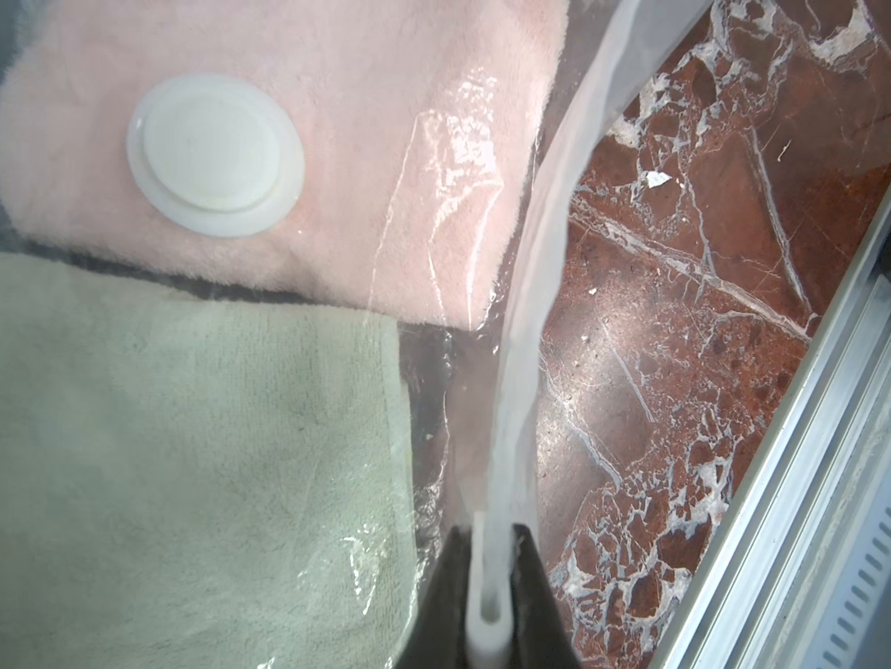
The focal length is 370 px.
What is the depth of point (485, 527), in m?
0.085
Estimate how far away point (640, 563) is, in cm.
21.9
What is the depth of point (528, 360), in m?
0.205
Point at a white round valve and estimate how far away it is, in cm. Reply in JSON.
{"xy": [211, 142], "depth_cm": 11.8}
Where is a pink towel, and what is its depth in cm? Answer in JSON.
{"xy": [409, 87], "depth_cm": 13.6}
